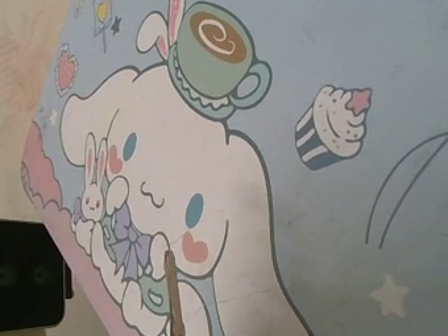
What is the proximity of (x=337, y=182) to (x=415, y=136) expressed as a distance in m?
0.015

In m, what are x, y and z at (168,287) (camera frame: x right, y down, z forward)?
(-0.013, 0.028, 0.118)

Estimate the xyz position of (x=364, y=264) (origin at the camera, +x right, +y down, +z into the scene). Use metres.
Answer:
(0.023, 0.016, 0.087)

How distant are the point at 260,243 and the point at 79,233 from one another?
75 mm

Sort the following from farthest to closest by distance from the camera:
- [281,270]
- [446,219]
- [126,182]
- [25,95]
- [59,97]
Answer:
[25,95], [59,97], [126,182], [281,270], [446,219]

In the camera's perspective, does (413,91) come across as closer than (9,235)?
Yes

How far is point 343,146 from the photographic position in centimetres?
9.3

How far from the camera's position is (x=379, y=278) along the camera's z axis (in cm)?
8.5

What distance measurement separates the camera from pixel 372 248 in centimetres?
8.6

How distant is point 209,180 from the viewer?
11.7 cm

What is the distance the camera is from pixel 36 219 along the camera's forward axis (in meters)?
0.373

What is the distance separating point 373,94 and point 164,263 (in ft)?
0.208

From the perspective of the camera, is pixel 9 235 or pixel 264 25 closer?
pixel 264 25

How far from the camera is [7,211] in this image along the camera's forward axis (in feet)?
1.375

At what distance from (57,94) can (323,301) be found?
12.9 centimetres

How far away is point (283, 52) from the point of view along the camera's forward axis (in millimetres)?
106

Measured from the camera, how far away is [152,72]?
13.8 cm
